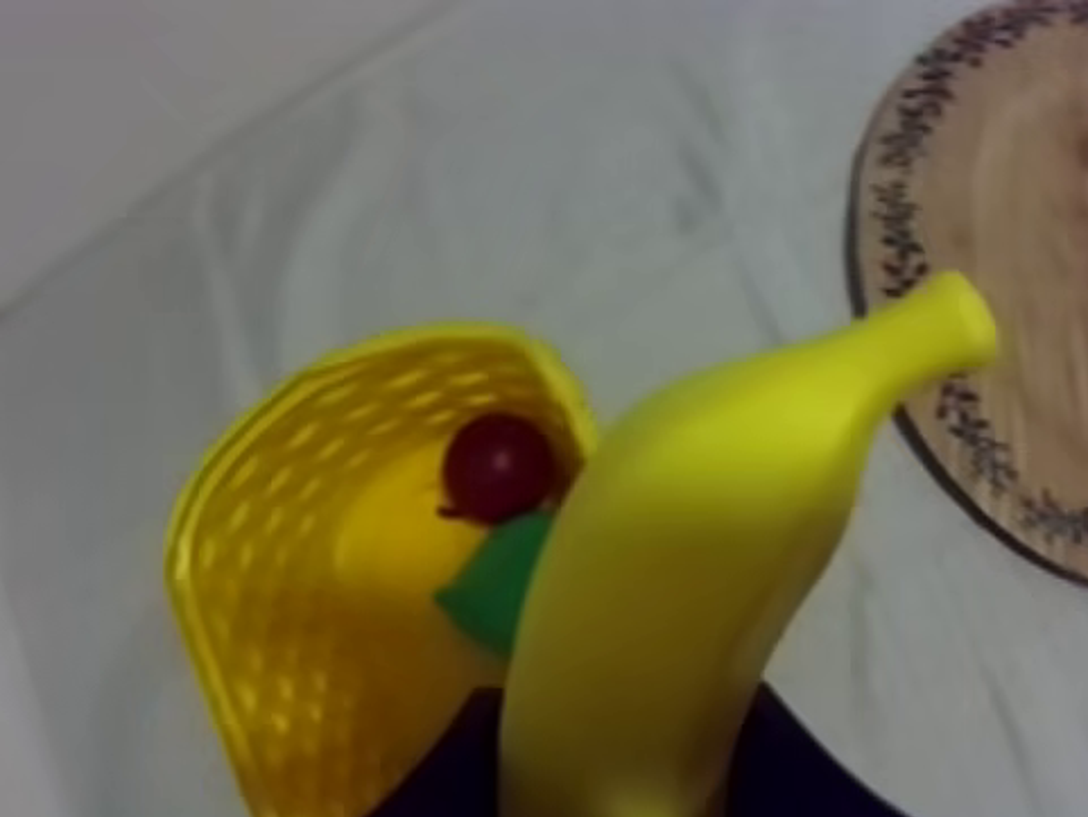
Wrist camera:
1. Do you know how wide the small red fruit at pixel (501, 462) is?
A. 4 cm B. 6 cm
B
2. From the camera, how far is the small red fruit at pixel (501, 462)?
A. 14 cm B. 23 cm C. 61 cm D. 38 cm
D
